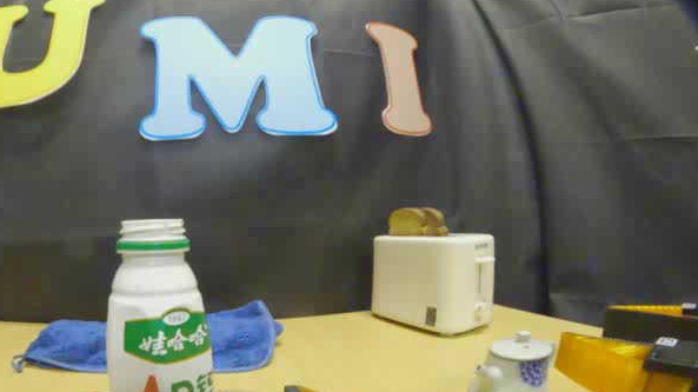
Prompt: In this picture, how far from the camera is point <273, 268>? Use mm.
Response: 724 mm

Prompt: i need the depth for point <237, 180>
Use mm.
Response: 700 mm

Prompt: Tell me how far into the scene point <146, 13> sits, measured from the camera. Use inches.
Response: 25.3 in

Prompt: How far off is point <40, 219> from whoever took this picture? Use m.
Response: 0.520 m

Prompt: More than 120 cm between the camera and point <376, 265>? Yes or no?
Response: no

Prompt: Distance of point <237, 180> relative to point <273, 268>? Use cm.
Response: 20.8 cm

